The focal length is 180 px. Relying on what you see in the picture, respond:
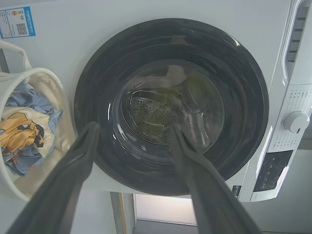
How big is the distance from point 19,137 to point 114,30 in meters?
0.31

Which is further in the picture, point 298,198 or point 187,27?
point 298,198

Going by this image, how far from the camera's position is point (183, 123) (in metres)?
0.55

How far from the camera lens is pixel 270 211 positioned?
1.89 m

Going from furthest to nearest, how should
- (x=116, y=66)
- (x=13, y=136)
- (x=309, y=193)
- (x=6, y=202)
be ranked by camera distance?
(x=309, y=193) → (x=6, y=202) → (x=116, y=66) → (x=13, y=136)

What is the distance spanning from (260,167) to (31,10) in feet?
2.45

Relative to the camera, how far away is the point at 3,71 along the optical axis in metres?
0.49

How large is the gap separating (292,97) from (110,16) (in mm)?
482

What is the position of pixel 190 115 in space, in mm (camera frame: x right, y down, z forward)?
(98, -4, 542)

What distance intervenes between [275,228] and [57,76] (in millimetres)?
2481

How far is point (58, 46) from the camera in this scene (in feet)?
1.39

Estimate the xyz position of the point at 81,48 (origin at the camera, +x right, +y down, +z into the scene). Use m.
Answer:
(-0.183, -0.167, 0.425)

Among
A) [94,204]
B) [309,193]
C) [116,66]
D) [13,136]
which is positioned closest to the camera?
[13,136]

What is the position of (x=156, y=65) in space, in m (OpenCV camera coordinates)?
(0.000, -0.128, 0.448)

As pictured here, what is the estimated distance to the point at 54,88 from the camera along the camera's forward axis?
1.468 ft

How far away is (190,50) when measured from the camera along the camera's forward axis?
40.7 centimetres

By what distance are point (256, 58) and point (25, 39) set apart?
22.28 inches

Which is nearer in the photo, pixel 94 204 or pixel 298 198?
pixel 94 204

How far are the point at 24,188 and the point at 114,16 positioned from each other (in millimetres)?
465

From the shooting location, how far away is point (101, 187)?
641 millimetres

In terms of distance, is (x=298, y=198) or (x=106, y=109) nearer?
(x=106, y=109)

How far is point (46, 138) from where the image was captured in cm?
40.6

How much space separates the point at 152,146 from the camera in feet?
1.93
